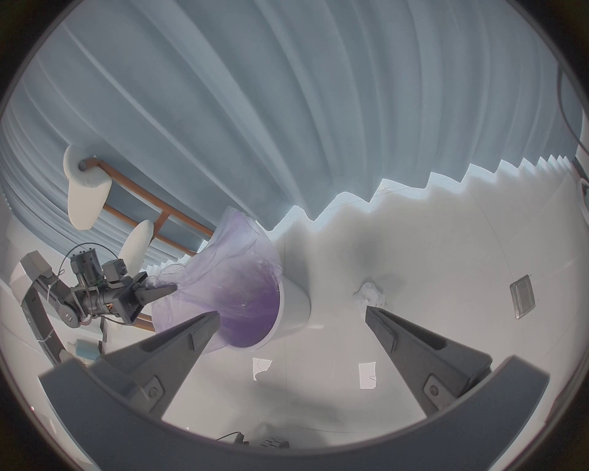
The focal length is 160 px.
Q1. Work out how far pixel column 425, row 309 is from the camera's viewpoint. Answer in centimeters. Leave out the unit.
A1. 35.1

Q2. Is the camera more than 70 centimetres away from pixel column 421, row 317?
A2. No

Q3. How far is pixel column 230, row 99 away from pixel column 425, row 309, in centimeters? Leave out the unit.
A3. 74.5

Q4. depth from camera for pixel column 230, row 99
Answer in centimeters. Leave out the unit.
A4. 28.4

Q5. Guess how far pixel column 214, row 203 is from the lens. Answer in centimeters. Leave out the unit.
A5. 56.8

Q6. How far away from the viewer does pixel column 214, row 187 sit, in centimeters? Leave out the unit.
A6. 52.4

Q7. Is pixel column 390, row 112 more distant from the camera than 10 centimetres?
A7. Yes

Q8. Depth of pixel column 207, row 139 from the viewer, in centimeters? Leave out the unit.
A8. 36.4

